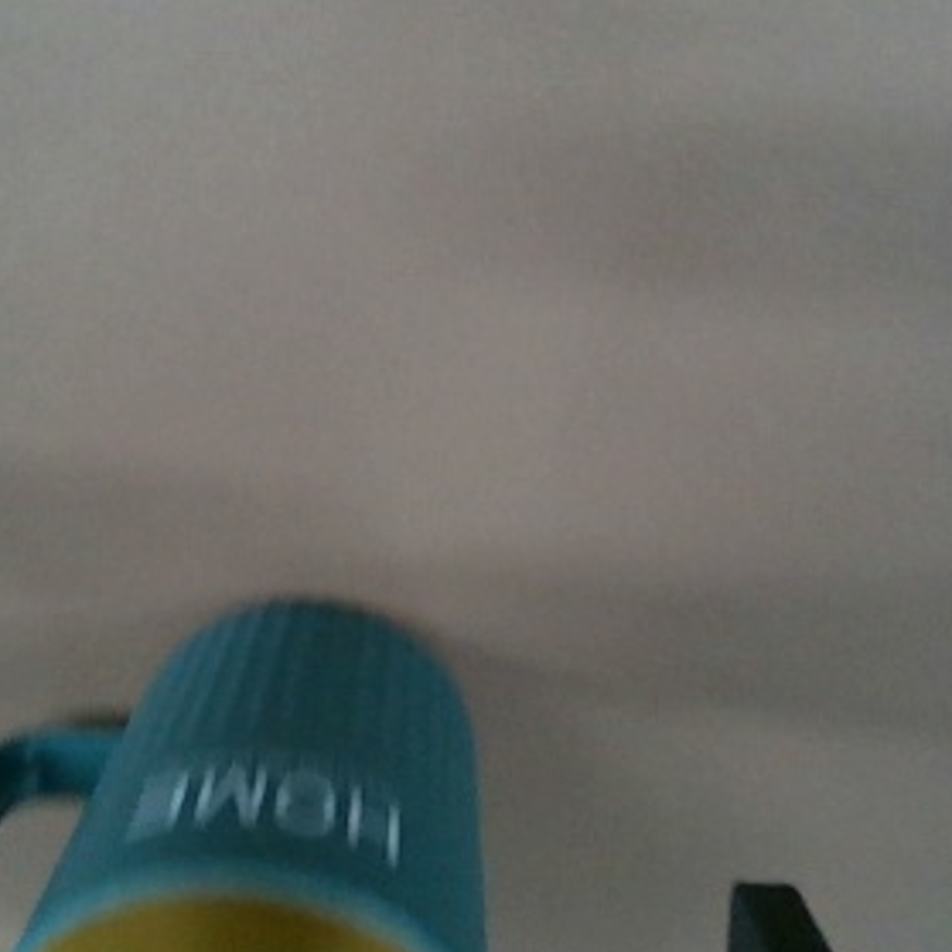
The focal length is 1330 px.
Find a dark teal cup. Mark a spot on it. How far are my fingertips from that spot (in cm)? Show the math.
Where the fingertips would meet: at (351, 909), depth ≈ 16.4 cm
Dark teal cup: at (298, 892), depth ≈ 20.3 cm
Forward = object depth - fingertip depth = 20.3 - 16.4 = 3.9 cm
Right of the fingertips ≈ -1.1 cm
Down from the fingertips ≈ 1.2 cm
Straight-line distance = sqrt(forward^2 + right^2 + down^2) = sqrt(3.9^2 + (-1.1)^2 + 1.2^2) = 4.2 cm
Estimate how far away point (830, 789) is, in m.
0.295
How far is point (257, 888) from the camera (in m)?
0.203
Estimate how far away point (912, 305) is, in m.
0.258
